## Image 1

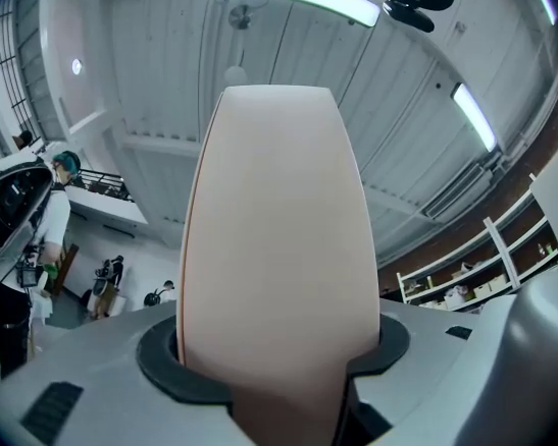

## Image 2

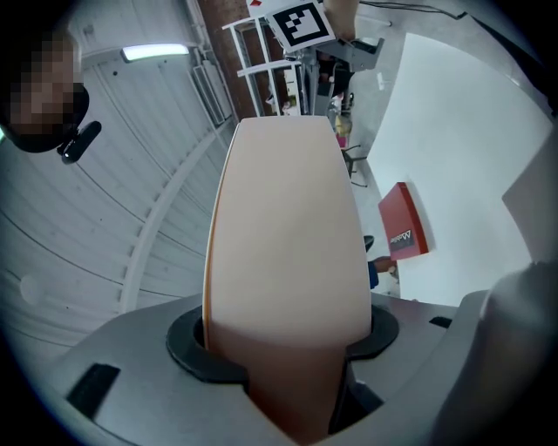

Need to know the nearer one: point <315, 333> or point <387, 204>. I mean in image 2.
point <315, 333>

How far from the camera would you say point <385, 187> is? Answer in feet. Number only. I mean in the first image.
7.2

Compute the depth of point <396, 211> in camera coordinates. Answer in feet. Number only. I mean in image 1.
8.6

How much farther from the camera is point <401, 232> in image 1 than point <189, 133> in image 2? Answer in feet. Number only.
4.4

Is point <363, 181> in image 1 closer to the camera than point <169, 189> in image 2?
No

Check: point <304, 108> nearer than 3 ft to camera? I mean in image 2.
No

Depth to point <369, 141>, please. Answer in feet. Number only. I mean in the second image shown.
5.7

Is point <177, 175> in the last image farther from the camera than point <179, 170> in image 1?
No

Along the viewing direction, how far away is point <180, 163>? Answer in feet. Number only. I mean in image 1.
6.5

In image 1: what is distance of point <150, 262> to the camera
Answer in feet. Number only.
11.5

